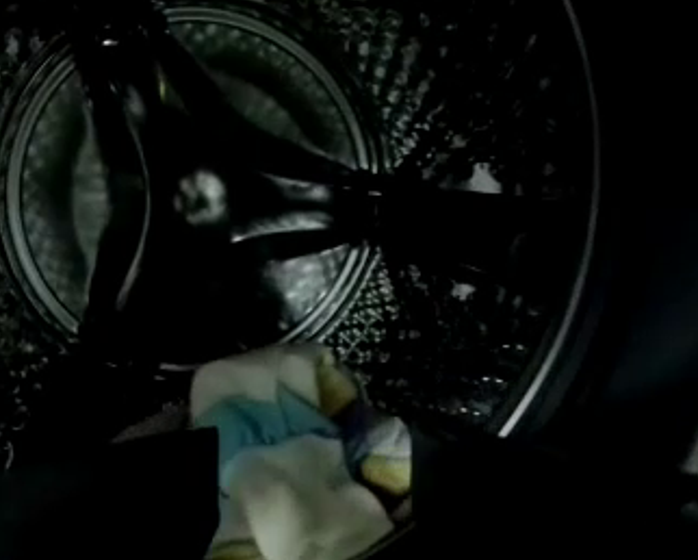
camera-to-drum at pixel (291, 3) distance = 32 centimeters.
depth reading for the multicoloured garment at pixel (291, 472) = 17 centimeters.
camera range to the surface at (79, 140) = 29 centimeters.
depth reading for the surface at (315, 367) = 20 centimeters.
spatial distance the multicoloured garment at pixel (291, 472) to the drum at pixel (291, 3) = 47 centimeters.
distance from camera to the surface at (250, 380) = 18 centimeters.
spatial distance the surface at (250, 380) to the surface at (79, 140) = 35 centimeters.
depth to the surface at (319, 189) = 46 centimeters.
